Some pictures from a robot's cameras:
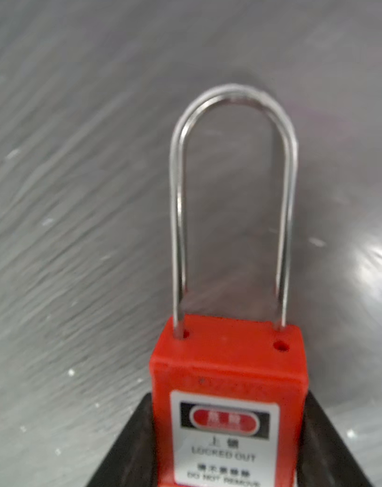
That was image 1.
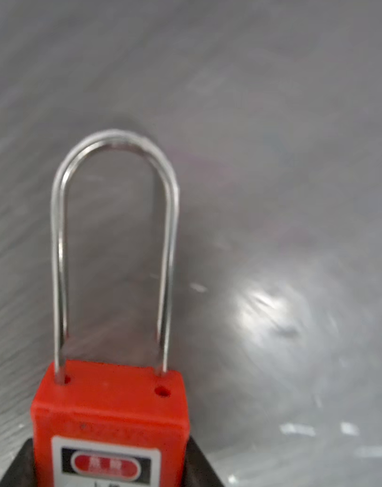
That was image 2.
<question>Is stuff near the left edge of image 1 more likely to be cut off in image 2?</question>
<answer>yes</answer>
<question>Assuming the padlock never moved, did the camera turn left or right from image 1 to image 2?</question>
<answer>right</answer>
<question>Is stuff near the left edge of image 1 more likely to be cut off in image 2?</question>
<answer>yes</answer>
